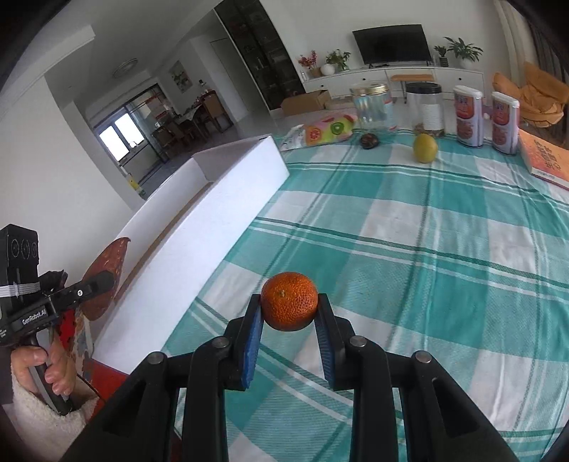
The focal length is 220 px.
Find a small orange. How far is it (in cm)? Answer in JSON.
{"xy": [289, 295], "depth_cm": 10.4}
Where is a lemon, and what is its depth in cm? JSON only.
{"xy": [425, 148], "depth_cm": 28.6}
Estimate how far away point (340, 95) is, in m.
2.283
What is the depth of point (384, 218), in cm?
27.5
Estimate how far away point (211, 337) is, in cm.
25.8
